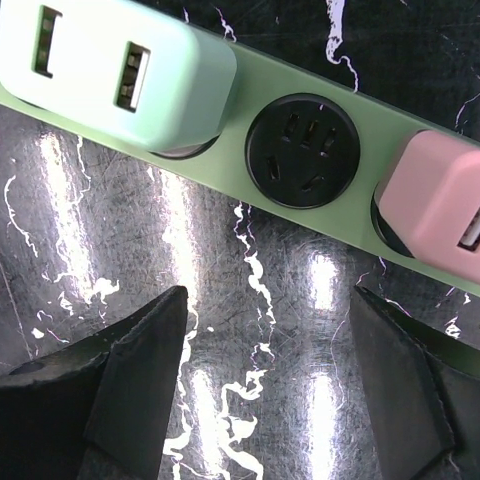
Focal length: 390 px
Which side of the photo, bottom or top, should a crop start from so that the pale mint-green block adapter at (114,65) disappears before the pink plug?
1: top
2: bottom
1
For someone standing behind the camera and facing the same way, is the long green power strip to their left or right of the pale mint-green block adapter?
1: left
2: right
2
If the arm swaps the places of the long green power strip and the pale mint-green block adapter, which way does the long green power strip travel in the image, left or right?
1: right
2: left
2
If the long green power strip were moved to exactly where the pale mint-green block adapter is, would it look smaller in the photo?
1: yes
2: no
2
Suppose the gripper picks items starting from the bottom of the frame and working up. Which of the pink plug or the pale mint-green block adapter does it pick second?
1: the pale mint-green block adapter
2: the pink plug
1
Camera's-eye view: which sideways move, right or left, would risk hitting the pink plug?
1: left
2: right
2
